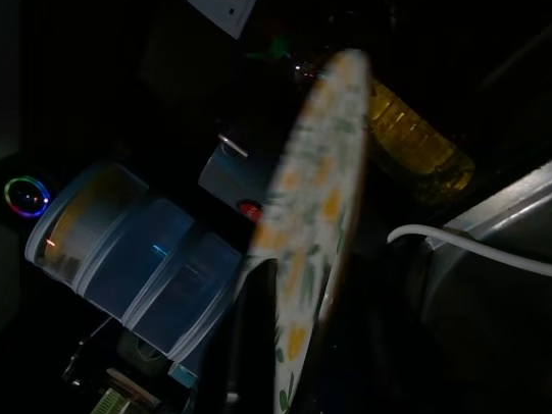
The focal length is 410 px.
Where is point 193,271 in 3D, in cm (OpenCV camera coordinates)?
(-13.3, 10.4, 67.1)

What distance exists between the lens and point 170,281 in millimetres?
658

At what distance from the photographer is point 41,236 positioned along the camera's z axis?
0.683 m

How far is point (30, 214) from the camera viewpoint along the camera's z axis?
0.733 m

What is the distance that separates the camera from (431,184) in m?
0.472

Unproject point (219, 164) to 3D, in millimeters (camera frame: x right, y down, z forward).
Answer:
(-67, -51, 497)

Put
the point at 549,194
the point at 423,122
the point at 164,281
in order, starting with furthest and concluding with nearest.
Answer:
the point at 164,281, the point at 423,122, the point at 549,194

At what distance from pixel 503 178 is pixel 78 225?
61.2cm

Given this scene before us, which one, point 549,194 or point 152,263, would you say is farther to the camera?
point 152,263

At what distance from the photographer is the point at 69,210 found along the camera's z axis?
2.227 ft

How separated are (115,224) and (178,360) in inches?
9.32

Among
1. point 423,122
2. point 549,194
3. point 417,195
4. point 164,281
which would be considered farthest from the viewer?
point 164,281

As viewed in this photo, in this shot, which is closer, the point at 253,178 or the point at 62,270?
the point at 253,178

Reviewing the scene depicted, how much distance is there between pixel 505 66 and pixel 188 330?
21.75 inches

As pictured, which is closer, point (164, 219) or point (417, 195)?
point (417, 195)

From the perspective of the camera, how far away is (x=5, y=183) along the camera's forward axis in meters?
0.701

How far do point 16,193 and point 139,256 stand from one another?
0.844 feet

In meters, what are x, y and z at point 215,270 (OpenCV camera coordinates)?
(-0.098, 0.104, 0.683)

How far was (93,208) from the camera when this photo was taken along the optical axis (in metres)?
0.678

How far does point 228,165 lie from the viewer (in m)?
0.494

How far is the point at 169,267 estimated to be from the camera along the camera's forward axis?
0.663m

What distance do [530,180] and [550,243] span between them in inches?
2.41

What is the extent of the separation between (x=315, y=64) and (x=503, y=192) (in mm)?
230
